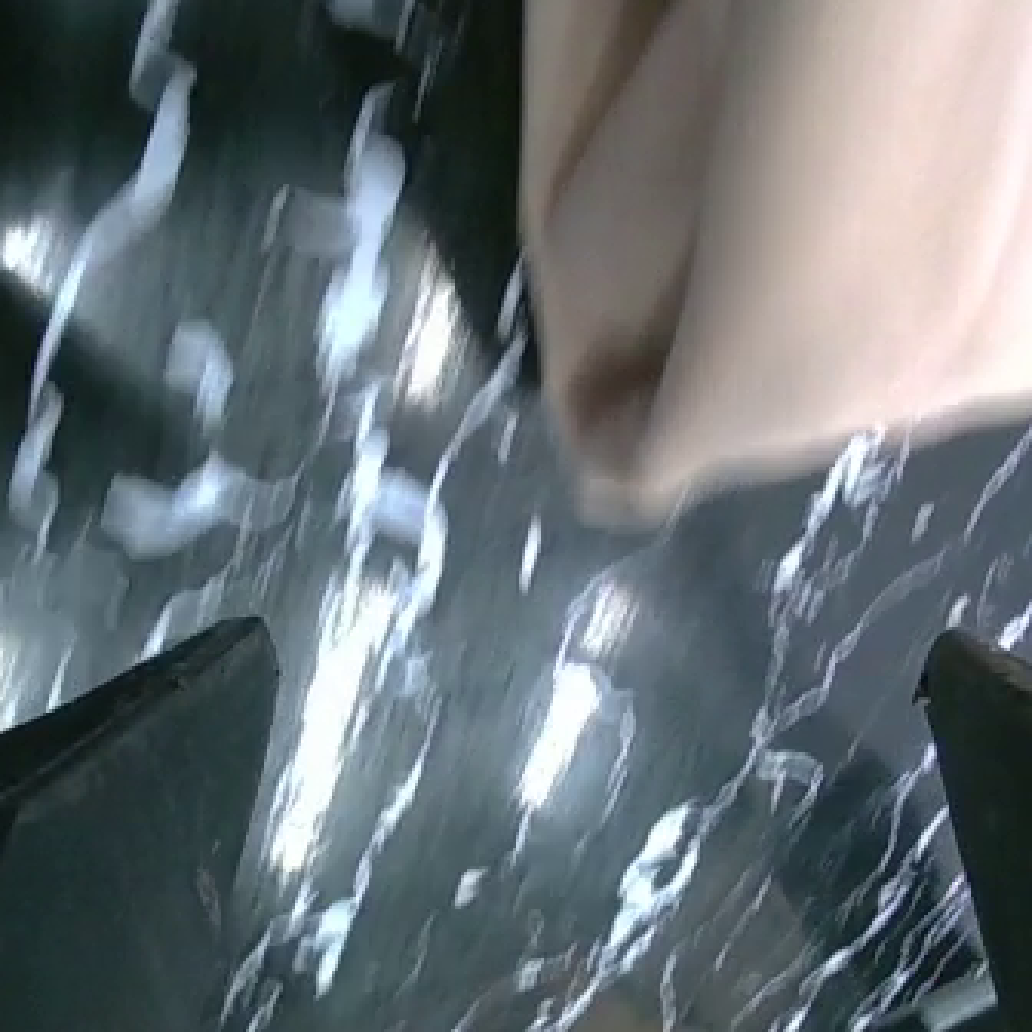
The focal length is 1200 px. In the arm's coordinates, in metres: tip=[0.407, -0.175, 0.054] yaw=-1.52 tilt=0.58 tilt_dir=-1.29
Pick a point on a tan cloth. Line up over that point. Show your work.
Tan cloth: pixel (978, 78)
Where the gripper would land: (447, 449)
Gap right in the picture ≈ 0.039 m
Gap up in the picture ≈ 0.066 m
Picture right, in the arm's axes = (cos(yaw), sin(yaw)) = (cos(-1.52), sin(-1.52)) = (0.051, -0.999)
Picture up, in the arm's axes = (-sin(yaw), cos(yaw)) = (0.999, 0.051)
Move = gap right · picture right + gap up · picture up = 0.039 · (0.051, -0.999) + 0.066 · (0.999, 0.051) = (0.068, -0.036) m
New position = tip + move = (0.407, -0.175) + (0.068, -0.036) = (0.475, -0.211) m
Distance to move = √(0.068² + (-0.036)²) = 0.077 m
Lined up before the move (within 0.02 m)? 0.077 ≥ 0.02, so no
